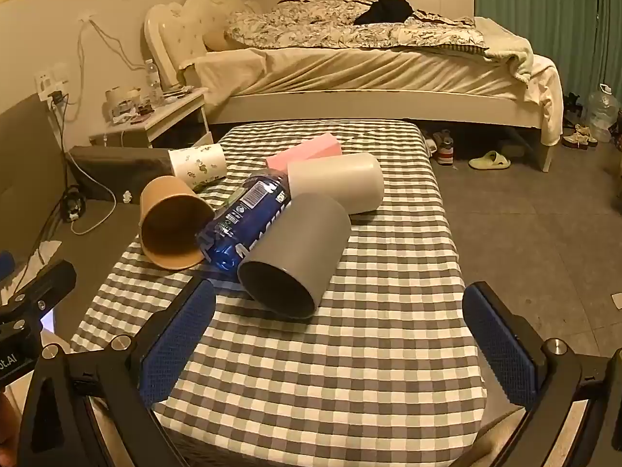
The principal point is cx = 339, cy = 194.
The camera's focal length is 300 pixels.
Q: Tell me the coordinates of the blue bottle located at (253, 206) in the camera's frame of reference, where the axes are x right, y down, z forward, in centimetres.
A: [-8.2, 1.2, 27.2]
